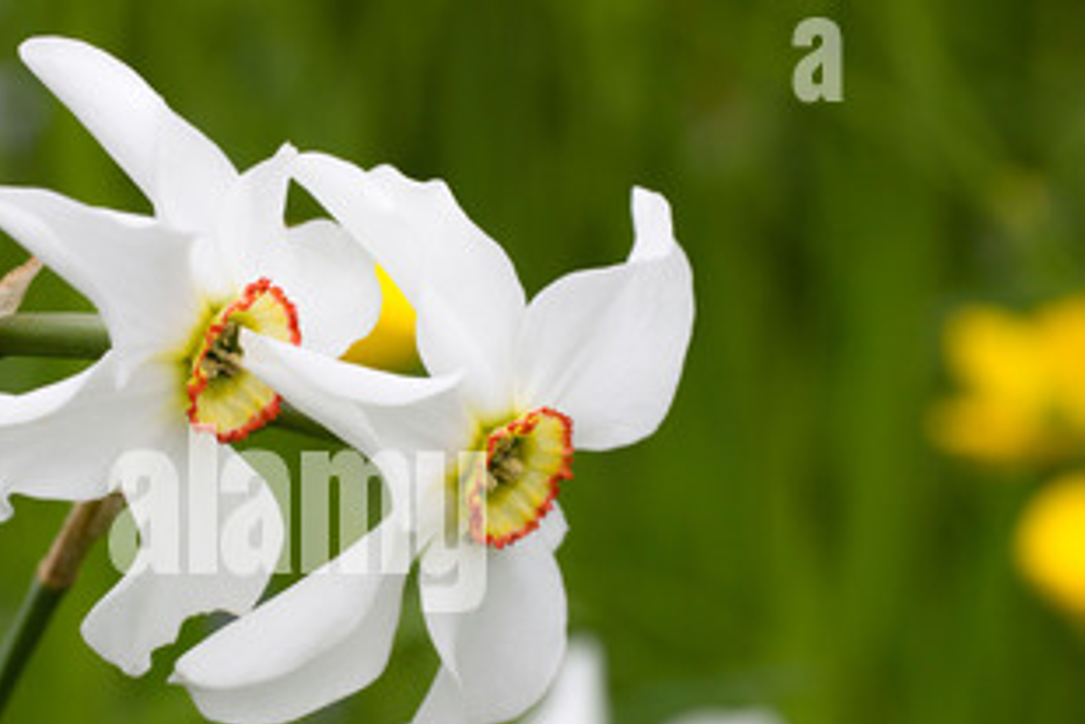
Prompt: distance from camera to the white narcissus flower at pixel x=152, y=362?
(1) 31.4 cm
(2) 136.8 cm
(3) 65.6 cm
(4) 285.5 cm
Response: (1) 31.4 cm

